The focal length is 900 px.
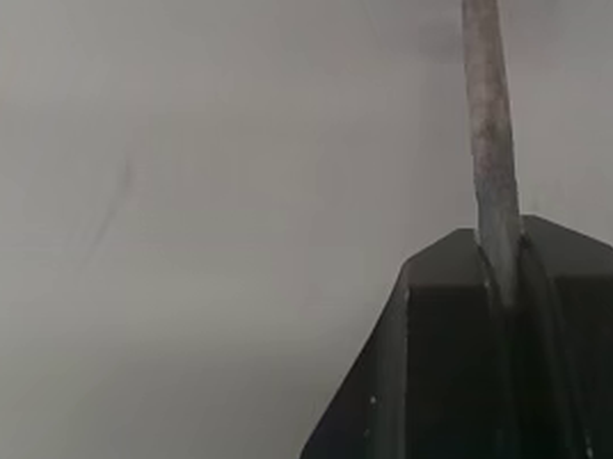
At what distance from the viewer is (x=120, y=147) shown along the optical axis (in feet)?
0.428

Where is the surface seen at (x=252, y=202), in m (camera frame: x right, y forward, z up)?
(-0.007, 0.125, 0.004)

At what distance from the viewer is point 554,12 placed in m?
0.129

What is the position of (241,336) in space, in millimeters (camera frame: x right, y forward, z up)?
(-8, 118, -14)

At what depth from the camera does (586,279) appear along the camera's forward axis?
0.073m

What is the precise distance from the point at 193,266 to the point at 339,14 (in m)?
0.043

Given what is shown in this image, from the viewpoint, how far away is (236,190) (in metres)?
0.126

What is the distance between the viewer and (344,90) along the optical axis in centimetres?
12.9

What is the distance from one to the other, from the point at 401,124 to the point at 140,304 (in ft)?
0.140

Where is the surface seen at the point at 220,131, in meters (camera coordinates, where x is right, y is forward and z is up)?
(-0.012, 0.129, 0.014)

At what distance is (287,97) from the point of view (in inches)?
5.10

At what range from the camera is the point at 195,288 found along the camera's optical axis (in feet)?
0.398

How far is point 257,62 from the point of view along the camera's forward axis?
13.2 cm

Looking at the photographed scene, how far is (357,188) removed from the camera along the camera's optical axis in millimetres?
123
